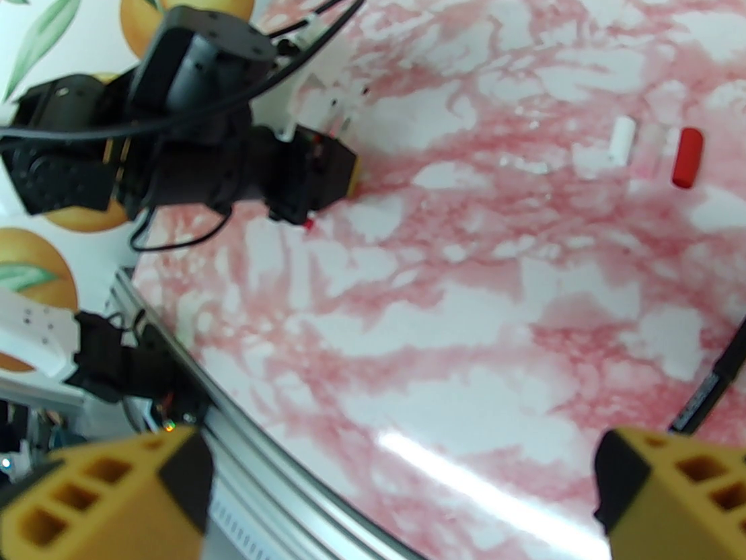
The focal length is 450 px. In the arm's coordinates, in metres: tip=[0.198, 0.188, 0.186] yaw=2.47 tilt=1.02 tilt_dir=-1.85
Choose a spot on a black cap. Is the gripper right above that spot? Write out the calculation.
Black cap: at (745, 338)
Spot straight below the gripper: (576, 439)
Error right in the picture ~ 0.110 m
Error up in the picture ~ 0.038 m
Picture right, in the arm's axes = (cos(yaw), sin(yaw)) = (cos(2.47), sin(2.47)) = (-0.783, 0.622)
Picture up, in the arm's axes = (-sin(yaw), cos(yaw)) = (-0.622, -0.783)
Move = error right * picture right + error up * picture up = 0.110 * (-0.783, 0.622) + 0.038 * (-0.622, -0.783) = (-0.110, 0.039) m
Target = tip + move = (0.198, 0.188) + (-0.110, 0.039) = (0.088, 0.227) m
Length of the move = sqrt((-0.110)**2 + 0.039**2) = 0.117 m
Lined up (within 0.02 m)? 0.117 >= 0.02, so no
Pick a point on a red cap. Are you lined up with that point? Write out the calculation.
Red cap: at (689, 156)
Spot straight below the gripper: (576, 439)
Error right in the picture ~ 0.102 m
Error up in the picture ~ 0.153 m
Picture right, in the arm's axes = (cos(yaw), sin(yaw)) = (cos(2.47), sin(2.47)) = (-0.783, 0.622)
Picture up, in the arm's axes = (-sin(yaw), cos(yaw)) = (-0.622, -0.783)
Move = error right * picture right + error up * picture up = 0.102 * (-0.783, 0.622) + 0.153 * (-0.622, -0.783) = (-0.175, -0.056) m
Target = tip + move = (0.198, 0.188) + (-0.175, -0.056) = (0.023, 0.132) m
Length of the move = sqrt((-0.175)**2 + (-0.056)**2) = 0.184 m
Lined up (within 0.02 m)? 0.184 >= 0.02, so no
